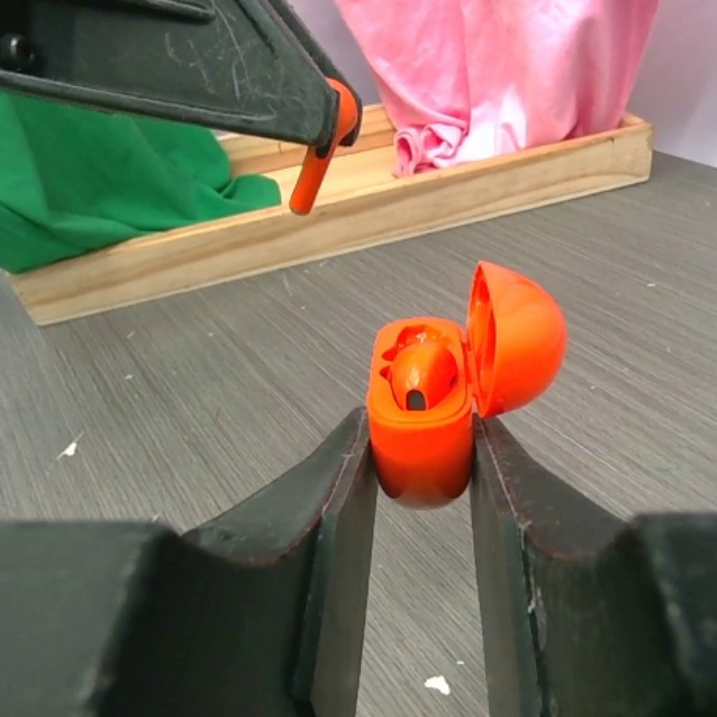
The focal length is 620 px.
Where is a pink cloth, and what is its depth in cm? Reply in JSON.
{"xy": [494, 60], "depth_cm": 60.5}
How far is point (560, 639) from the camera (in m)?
0.055
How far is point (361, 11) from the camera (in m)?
0.611
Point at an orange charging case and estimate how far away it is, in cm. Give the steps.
Position in the image: (438, 372)
Endpoints: (375, 467), (528, 279)
Apparent size = sqrt((528 - 375)^2 + (467 - 279)^2) = 242 px
True size: about 4.7 cm
Depth = focal length * true size / apparent size = 620 * 4.7 / 242 = 12.0 cm
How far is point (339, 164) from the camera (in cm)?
69.5
